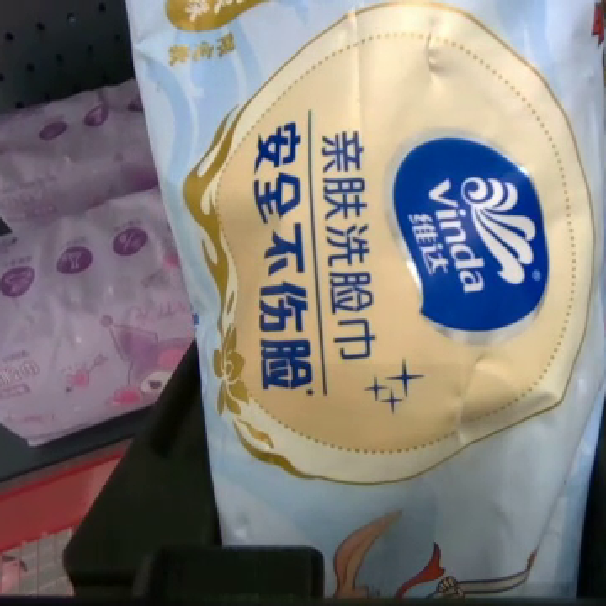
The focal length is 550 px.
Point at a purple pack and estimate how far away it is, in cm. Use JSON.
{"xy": [47, 334], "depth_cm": 28.0}
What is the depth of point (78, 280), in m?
0.289
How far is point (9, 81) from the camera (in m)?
0.449
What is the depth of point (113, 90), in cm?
39.6
